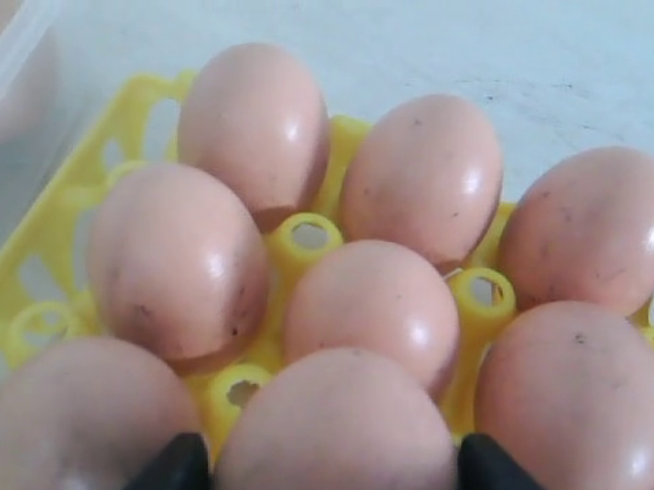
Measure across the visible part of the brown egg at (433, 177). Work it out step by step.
Real span ~ 3.7 cm
Opposite edges: (359, 150), (497, 202)
Span in pixels = sqrt((497 - 359)**2 + (202 - 150)**2) = 147 px
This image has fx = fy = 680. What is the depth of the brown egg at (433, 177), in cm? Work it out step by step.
Depth = focal length * real span / span in pixels = 680 * 3.7 / 147 = 17.1 cm
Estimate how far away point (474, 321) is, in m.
0.16
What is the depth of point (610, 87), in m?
0.30
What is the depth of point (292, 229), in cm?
17.2
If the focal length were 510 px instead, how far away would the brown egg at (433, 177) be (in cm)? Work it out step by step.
Depth = focal length * real span / span in pixels = 510 * 3.7 / 147 = 12.8 cm
